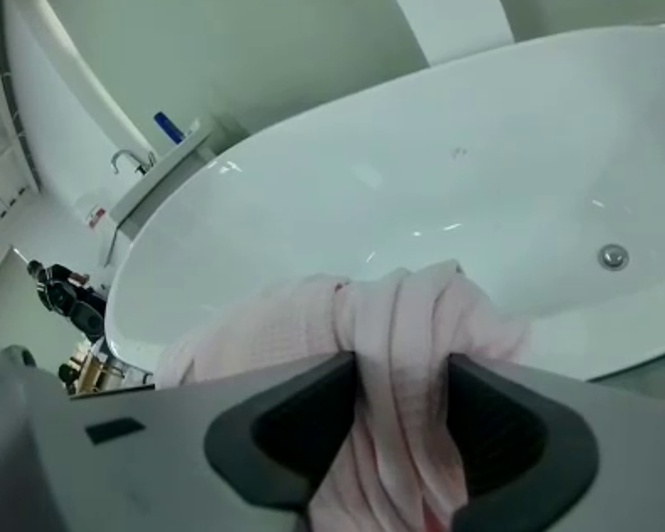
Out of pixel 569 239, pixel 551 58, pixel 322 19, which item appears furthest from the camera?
pixel 322 19

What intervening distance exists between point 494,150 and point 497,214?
178 mm

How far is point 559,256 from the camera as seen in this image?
0.442m

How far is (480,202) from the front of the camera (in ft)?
1.920

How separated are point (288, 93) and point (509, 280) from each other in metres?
0.934

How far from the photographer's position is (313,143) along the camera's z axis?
27.39 inches

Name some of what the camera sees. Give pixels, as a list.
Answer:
- cloth [399,431]

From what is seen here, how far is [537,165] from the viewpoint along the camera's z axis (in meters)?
0.450

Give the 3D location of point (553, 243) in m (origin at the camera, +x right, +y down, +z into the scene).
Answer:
(0.521, -0.040, 0.461)

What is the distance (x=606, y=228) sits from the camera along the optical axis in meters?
0.373

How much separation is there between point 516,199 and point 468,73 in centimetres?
34.4

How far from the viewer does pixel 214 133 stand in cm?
110.7

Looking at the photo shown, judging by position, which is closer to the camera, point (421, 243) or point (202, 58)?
point (421, 243)

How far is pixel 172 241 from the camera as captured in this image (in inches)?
26.77

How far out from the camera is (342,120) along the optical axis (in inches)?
24.52

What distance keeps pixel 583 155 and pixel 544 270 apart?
11.82 inches

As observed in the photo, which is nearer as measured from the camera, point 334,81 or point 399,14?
point 399,14

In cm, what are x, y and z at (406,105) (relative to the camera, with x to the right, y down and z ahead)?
(16.5, -38.9, 52.0)
